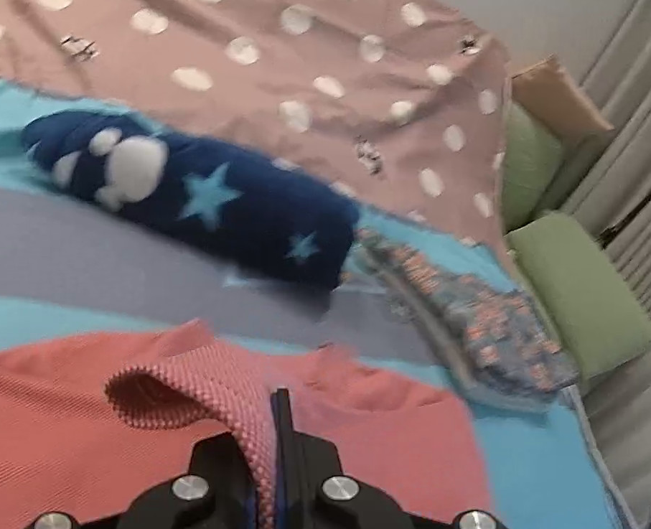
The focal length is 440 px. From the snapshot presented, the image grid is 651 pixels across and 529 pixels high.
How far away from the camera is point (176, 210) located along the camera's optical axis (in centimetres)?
38.2

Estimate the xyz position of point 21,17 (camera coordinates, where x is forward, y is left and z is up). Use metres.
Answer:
(0.566, 0.524, 0.466)

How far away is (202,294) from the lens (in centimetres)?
34.9

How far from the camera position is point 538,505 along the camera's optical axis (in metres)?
0.38

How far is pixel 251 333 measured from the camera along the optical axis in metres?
0.34

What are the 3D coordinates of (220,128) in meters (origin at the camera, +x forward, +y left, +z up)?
(0.660, 0.160, 0.217)

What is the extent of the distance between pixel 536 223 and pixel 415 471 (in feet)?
4.10

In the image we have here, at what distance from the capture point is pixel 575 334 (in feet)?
3.41

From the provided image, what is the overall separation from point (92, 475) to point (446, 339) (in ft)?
1.22

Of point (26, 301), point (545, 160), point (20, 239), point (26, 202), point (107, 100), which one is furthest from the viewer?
point (545, 160)

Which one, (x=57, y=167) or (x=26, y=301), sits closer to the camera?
(x=26, y=301)

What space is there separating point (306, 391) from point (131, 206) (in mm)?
236

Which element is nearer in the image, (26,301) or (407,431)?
(26,301)

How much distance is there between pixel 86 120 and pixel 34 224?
13.8cm

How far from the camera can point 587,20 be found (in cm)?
127.3

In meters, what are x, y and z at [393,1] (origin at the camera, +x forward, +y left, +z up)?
(1.009, -0.202, 0.689)

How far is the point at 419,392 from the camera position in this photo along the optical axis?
0.38 metres

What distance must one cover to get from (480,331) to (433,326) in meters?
0.06

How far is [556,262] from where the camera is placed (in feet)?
3.98

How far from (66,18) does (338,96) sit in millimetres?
583

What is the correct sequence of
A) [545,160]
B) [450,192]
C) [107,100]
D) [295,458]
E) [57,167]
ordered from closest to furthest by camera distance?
[295,458] → [57,167] → [107,100] → [450,192] → [545,160]

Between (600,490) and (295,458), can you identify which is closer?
(295,458)

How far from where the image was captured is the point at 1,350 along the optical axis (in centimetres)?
20.8
